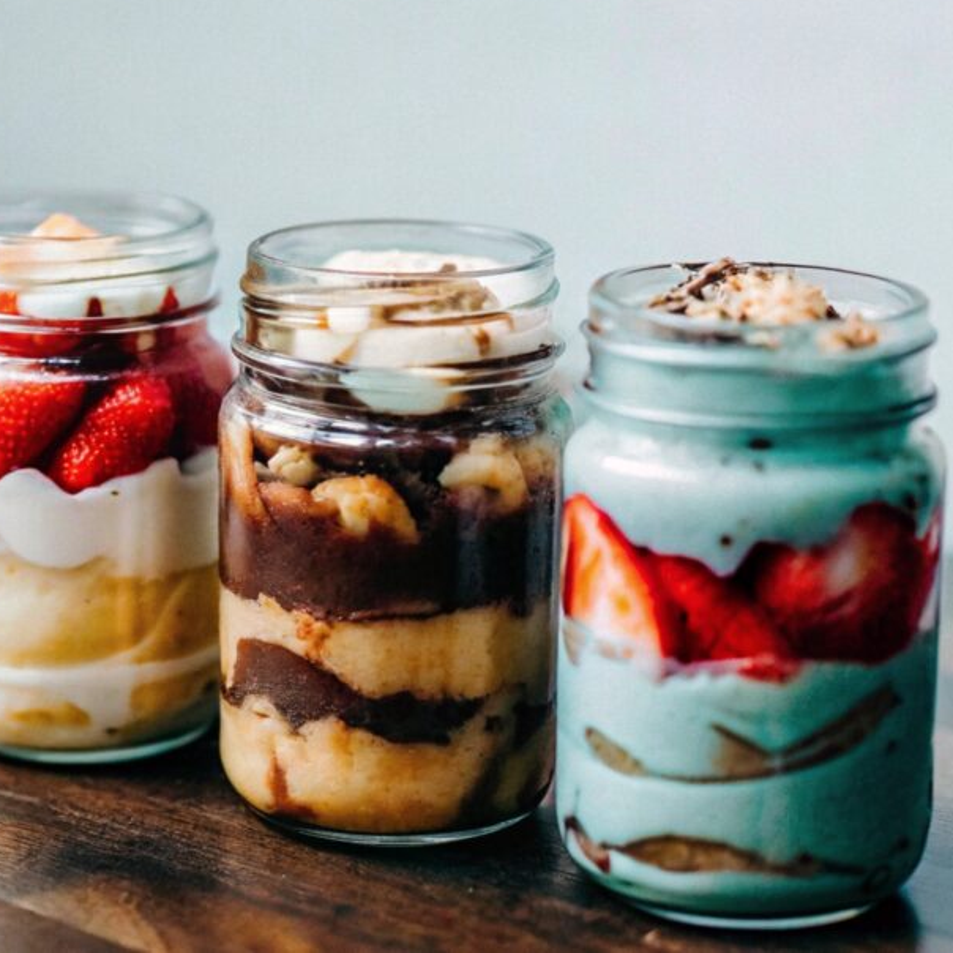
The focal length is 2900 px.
<question>How long is the dessert jar with strawberries at (750, 595) physically? (in centimeters) Tell me briefly.</question>
<answer>close to 13.1 centimeters</answer>
<question>3 centimeters of clearance, enough for the dessert jar with strawberries at (750, 595)? (yes/no)</question>
<answer>No.</answer>
<question>How wide should I open the fingers to get around the strawberry piece at (848, 589)? (in centimeters) Tell me briefly.</question>
<answer>My estimate is 2.6 centimeters.</answer>
<question>Between the dessert jar with strawberries at (750, 595) and the strawberry piece at (848, 589), what's the distance? (in centimeters) Tell me briefly.</question>
<answer>Approximately 1.9 centimeters.</answer>
